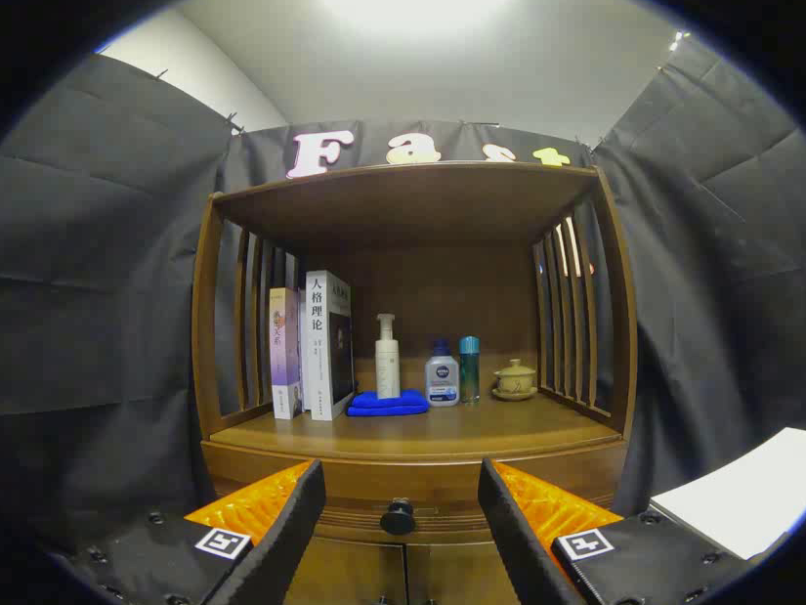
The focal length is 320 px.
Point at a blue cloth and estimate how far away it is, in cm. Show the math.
Pixel: (408, 405)
Opposite edges: (349, 404), (427, 402)
Size in pixels = sqrt((427 - 349)^2 + (404 - 402)^2) = 78 px
True size: about 12.9 cm
Distance from the camera = focal length * true size / size in pixels = 320 * 12.9 / 78 = 52.9 cm
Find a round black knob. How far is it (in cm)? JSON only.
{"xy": [396, 519], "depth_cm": 27.4}
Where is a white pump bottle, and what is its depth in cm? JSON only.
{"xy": [387, 346], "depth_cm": 58.1}
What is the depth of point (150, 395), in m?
0.69
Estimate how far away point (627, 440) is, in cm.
30.0
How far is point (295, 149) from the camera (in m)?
0.95
